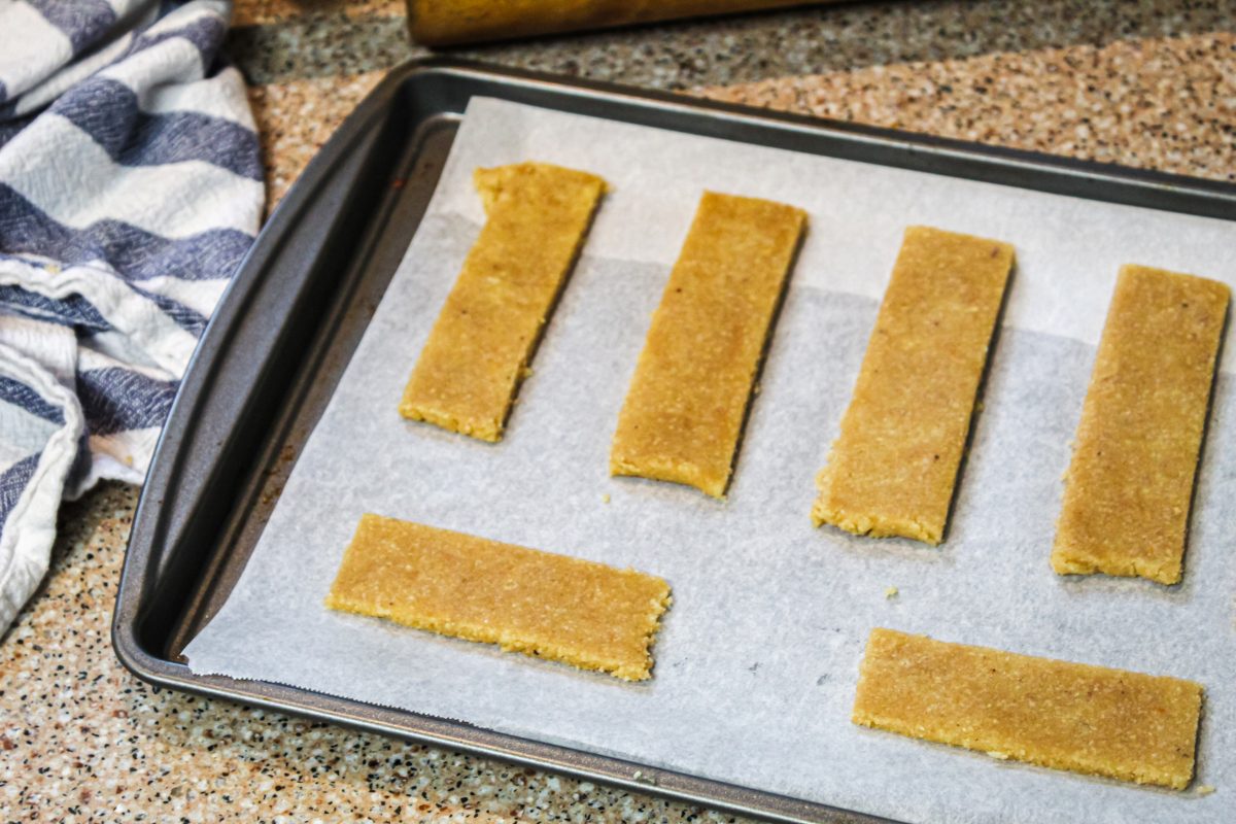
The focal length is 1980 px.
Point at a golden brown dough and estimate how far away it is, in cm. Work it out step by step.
Location: (502, 595)
Edges: (344, 561), (657, 627)
Size in pixels = √((657 - 344)² + (627 - 561)²) = 320 px
True size ≈ 10.0 cm
Distance = focal length × true size / size in pixels = 1980 × 10.0 / 320 = 61.9 cm
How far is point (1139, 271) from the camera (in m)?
0.677
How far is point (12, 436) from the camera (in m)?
0.665
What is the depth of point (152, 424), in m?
0.669
